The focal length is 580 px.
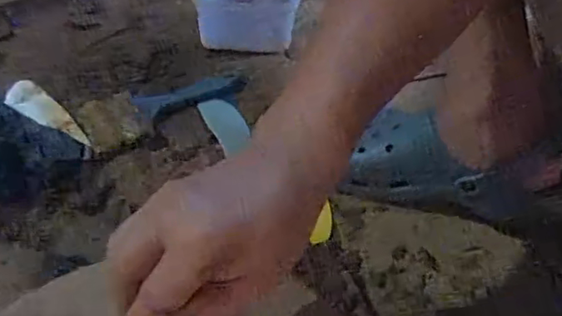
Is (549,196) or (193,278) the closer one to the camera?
(193,278)

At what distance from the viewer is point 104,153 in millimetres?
661

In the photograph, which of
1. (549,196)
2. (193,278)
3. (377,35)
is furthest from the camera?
(377,35)

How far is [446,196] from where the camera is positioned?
2.063 ft

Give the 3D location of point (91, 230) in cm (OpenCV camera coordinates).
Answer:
(-21.6, 8.3, 64.1)

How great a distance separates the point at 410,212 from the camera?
0.644m

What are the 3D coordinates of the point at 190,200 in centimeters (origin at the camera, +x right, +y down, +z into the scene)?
(-5.2, 2.5, 32.7)

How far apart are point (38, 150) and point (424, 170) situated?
0.421m

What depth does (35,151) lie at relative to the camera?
2.051ft

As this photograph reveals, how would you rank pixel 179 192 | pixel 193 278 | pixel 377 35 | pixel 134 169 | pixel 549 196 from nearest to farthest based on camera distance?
pixel 193 278, pixel 179 192, pixel 549 196, pixel 134 169, pixel 377 35

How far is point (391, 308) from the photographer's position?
595mm

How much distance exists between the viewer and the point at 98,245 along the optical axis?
639 mm

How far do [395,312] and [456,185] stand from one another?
0.147m

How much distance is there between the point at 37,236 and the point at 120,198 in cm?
10.0

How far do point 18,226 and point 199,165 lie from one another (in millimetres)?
215

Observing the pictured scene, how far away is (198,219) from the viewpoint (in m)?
0.316

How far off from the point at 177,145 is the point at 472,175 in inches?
13.13

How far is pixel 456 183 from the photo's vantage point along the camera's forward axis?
0.618 meters

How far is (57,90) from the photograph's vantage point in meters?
0.716

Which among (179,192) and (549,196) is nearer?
(179,192)

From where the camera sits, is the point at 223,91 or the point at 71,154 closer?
the point at 71,154

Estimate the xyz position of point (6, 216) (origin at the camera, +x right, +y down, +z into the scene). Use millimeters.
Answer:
(-299, 64, 609)

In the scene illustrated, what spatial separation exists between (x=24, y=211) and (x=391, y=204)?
1.332ft
